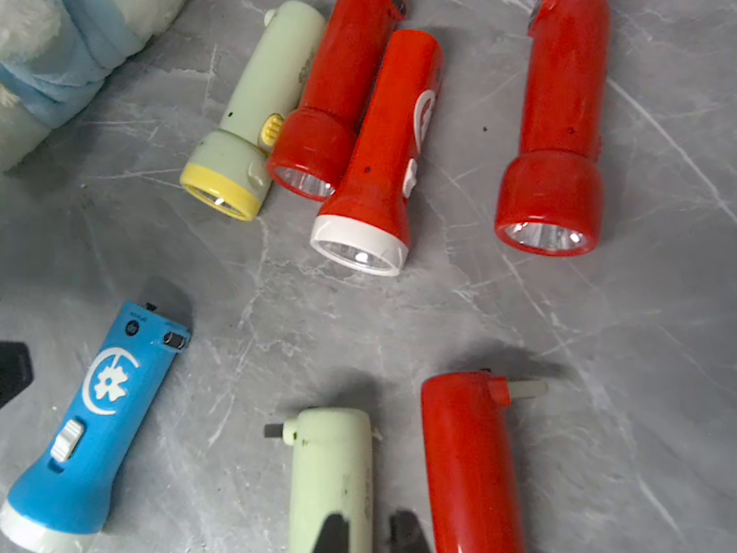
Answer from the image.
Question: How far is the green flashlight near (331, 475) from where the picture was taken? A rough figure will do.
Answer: 0.23 metres

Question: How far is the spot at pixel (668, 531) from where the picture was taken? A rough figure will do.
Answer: 0.22 metres

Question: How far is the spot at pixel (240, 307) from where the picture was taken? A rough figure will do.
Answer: 0.30 metres

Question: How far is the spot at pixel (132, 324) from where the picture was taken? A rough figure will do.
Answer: 0.28 metres

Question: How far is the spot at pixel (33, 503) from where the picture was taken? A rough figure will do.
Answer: 0.25 metres

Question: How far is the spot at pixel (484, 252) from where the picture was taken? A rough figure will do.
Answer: 0.27 metres

